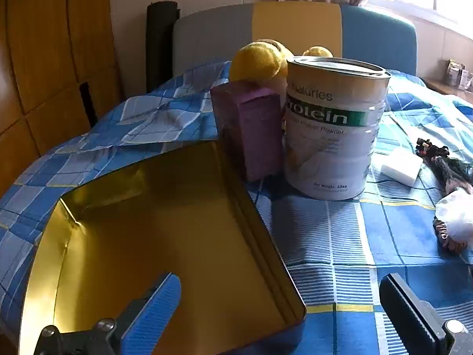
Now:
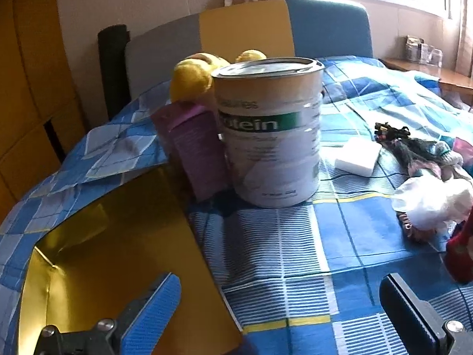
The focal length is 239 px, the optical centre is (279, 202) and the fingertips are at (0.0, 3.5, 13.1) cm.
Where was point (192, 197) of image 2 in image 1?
[243, 176]
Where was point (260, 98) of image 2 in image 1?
[335, 91]
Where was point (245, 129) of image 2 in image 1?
[315, 118]
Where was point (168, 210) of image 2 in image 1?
[215, 185]
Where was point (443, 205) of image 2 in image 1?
out of view
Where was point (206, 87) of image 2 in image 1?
[274, 72]
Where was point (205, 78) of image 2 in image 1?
[276, 63]
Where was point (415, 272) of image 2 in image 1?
[447, 278]
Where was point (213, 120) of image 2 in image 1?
[278, 105]
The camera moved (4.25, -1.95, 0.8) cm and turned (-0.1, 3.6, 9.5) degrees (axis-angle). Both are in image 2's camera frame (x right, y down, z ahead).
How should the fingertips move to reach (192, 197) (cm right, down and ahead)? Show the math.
Same point in image 1: (243, 176)
Lens distortion: too large to triangulate
Estimated depth: about 31.3 cm
Right of the camera: about -11.8 cm
Down from the camera: about -0.7 cm
From the fingertips = (right, down, depth) - fingertips = (-11.8, -0.7, 31.3) - (0.0, 3.5, 13.1) = (-11.8, -4.2, 18.2) cm
Between the fingers? no
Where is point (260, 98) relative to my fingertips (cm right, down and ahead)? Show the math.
Same point in image 1: (335, 91)
Lens distortion: too large to triangulate
Estimated depth: about 21.0 cm
Right of the camera: about -1.8 cm
Down from the camera: about -9.9 cm
From the fingertips = (right, down, depth) - fingertips = (-1.8, -9.9, 21.0) - (0.0, 3.5, 13.1) = (-1.8, -13.4, 7.9) cm
Between the fingers? no
